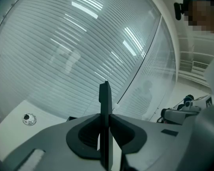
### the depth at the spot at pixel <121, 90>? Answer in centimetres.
Approximately 42.8 cm.

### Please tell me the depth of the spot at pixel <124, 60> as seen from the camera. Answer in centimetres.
Approximately 36.5 cm.

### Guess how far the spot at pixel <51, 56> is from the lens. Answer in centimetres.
Approximately 18.5 cm.

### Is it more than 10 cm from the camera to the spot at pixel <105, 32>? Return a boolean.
True

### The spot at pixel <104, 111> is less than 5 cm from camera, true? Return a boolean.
False

